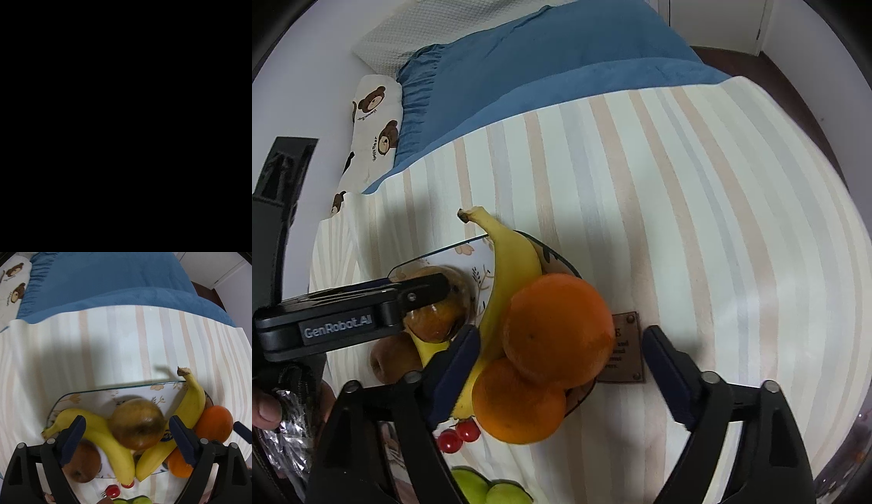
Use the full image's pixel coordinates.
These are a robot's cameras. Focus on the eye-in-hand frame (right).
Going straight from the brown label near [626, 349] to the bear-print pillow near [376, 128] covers 1.137 metres.
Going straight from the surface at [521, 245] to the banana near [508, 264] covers 0.015 metres.
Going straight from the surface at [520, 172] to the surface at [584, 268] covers 0.090 metres.
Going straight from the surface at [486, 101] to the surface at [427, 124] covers 0.262 metres.
